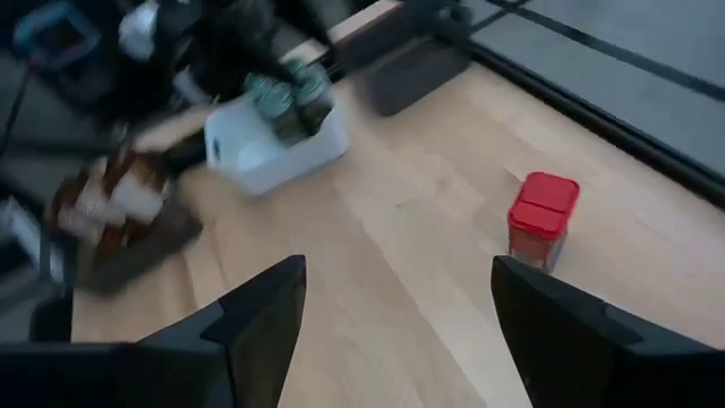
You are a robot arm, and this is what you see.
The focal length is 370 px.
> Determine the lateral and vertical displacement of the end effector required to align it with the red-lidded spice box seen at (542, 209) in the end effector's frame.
right: 5.8 inches, then down: 2.4 inches
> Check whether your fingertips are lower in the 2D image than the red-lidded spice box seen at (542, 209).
yes
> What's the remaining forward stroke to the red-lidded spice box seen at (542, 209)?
8.0 inches
